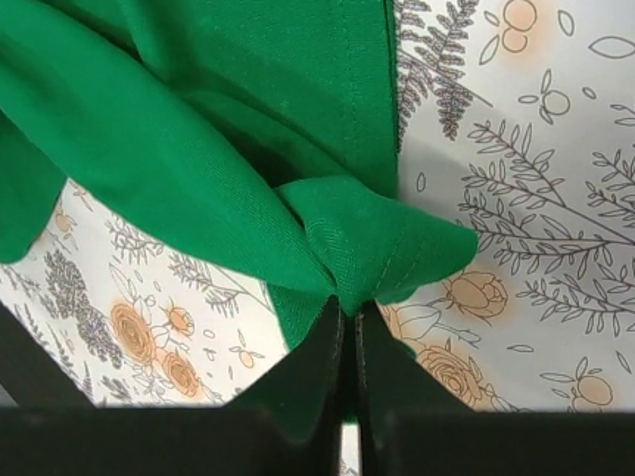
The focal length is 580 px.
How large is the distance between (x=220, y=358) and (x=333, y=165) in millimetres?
142

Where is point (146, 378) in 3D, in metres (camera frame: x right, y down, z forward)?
(-0.101, 0.083, 0.352)

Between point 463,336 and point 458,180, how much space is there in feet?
0.178

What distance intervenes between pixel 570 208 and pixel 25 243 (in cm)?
34.7

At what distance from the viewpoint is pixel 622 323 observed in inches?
6.06

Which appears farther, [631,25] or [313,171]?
[313,171]

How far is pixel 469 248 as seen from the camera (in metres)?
0.159

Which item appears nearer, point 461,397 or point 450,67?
point 450,67

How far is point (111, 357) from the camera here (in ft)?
1.225

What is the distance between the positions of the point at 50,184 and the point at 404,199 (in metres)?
0.234

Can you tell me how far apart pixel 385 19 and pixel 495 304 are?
92mm

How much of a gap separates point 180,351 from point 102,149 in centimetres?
12.2

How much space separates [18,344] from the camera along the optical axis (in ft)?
1.561

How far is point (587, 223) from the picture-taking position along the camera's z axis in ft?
0.494

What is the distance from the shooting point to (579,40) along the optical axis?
13.6 centimetres

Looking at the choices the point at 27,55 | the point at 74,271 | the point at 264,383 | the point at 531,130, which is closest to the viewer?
the point at 264,383

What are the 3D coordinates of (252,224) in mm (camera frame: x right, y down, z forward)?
(-20, -4, 181)

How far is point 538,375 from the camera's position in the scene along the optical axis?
0.582 feet

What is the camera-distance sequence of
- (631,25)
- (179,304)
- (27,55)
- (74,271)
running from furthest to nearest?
(74,271), (179,304), (27,55), (631,25)

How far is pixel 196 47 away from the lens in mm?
214

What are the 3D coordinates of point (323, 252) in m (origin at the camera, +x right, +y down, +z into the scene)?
(0.002, 0.004, 0.148)

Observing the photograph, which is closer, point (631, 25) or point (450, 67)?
point (631, 25)

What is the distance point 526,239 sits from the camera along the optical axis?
0.164 m
